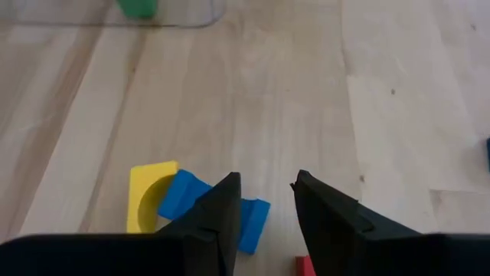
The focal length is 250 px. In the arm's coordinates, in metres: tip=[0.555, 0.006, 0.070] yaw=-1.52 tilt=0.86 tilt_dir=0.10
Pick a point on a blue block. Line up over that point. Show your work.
Blue block: pixel (187, 188)
Going straight down, the gripper lands at: (269, 203)
Gap right in the image ≈ -0.049 m
Gap up in the image ≈ 0.009 m
Image right, in the arm's axes = (cos(yaw), sin(yaw)) = (cos(-1.52), sin(-1.52)) = (0.051, -0.999)
Image up, in the arm's axes = (-sin(yaw), cos(yaw)) = (0.999, 0.051)
Move = gap right * image right + gap up * image up = -0.049 * (0.051, -0.999) + 0.009 * (0.999, 0.051) = (0.006, 0.049) m
Goal = tip + move = (0.555, 0.006) + (0.006, 0.049) = (0.561, 0.055) m
Distance to move = sqrt(0.006^2 + 0.049^2) = 0.049 m
Lined up to begin with (within 0.02 m)? 0.049 >= 0.02, so no
